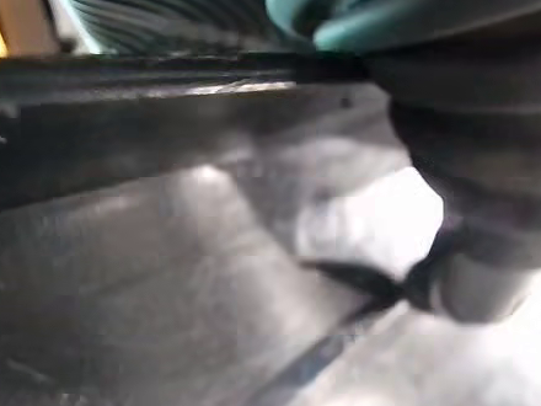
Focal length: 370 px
Which is closer to where the photo was taken from, the point at [128, 398] or the point at [282, 278]? Answer in a sentence.
When the point at [128, 398] and the point at [282, 278] are compared by distance to the camera, the closer is the point at [128, 398].
Check whether the distance from the camera to the point at [6, 383] is below 3 centimetres.
No
How far is the point at [282, 278] away from the point at [6, 383]? Round it. Answer in a sentence.
distance from the point at [282, 278] to the point at [6, 383] is roughly 5 centimetres
From where this photo was taken, how far away is the point at [422, 7]? Round it. Answer in a sentence.
The estimated depth of the point at [422, 7] from the camera is 5 centimetres.
Which is nearer to us in this shot, the point at [47, 119] or the point at [210, 340]? Answer in a sentence.
Checking the point at [47, 119] against the point at [210, 340], the one with less depth is the point at [47, 119].
